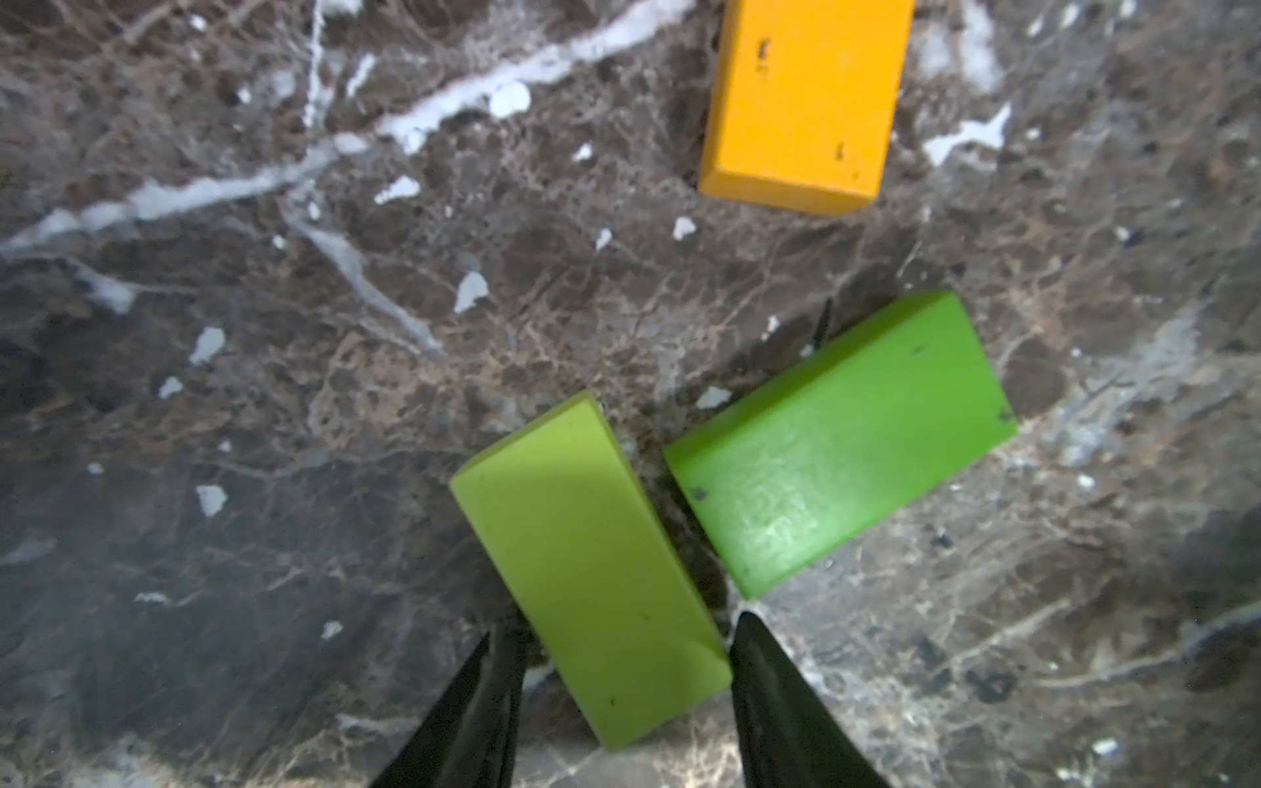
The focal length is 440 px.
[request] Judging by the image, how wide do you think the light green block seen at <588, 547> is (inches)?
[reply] Approx. 1.2 in
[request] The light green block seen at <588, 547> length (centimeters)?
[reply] Approx. 6.2 cm
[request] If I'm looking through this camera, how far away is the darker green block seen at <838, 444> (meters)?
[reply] Approx. 0.081 m
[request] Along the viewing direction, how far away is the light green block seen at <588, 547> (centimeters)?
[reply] Approx. 8.2 cm
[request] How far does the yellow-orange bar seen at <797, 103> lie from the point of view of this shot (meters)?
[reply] Approx. 0.074 m
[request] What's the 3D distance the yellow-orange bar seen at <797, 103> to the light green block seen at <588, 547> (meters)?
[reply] Approx. 0.081 m
